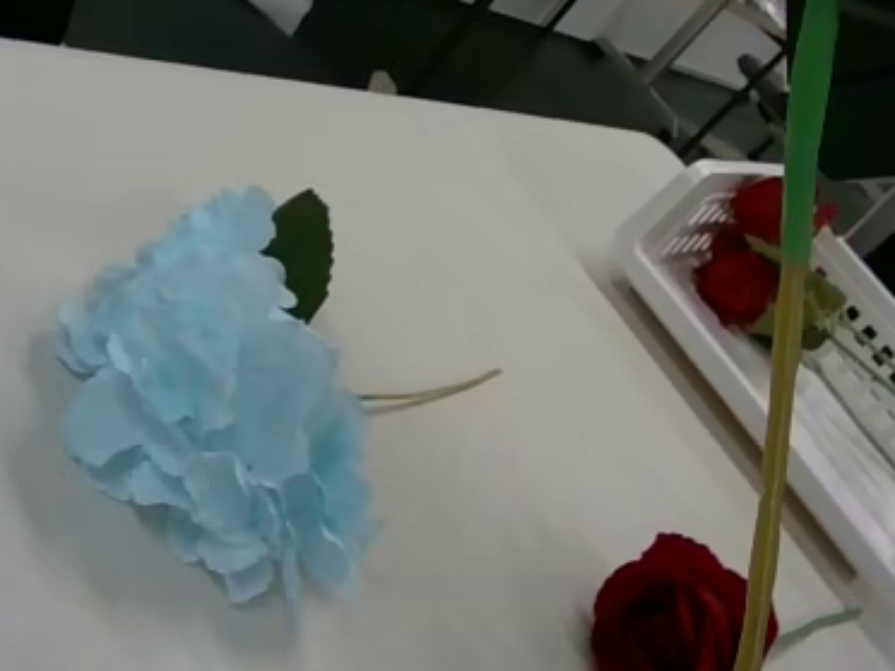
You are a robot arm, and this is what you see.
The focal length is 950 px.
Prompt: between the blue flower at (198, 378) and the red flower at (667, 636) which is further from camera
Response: the red flower

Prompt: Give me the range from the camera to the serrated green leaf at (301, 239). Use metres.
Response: 0.409 metres

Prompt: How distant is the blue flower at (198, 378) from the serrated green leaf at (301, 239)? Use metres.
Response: 0.091 metres

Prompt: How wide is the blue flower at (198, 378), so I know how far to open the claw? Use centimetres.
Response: 10.4 centimetres

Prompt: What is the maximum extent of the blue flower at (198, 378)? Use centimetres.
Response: 14.6 centimetres

